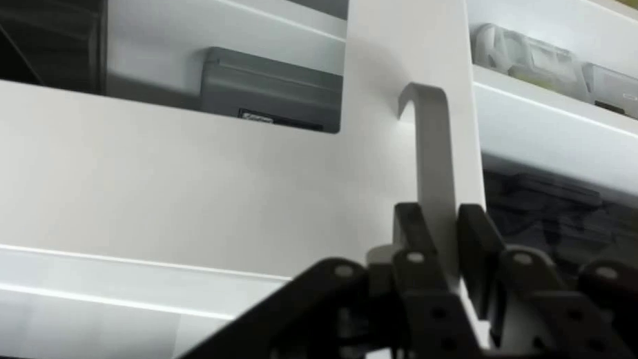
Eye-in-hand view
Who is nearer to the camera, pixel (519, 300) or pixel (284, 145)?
Pixel (519, 300).

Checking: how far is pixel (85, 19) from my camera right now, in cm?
41 cm.

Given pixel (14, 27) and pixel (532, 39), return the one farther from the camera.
Pixel (532, 39).

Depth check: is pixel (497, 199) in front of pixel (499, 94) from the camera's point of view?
No.

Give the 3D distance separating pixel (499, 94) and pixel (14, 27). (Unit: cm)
42 cm.

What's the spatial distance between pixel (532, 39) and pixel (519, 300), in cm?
69 cm.

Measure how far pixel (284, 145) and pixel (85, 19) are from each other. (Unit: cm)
28 cm.

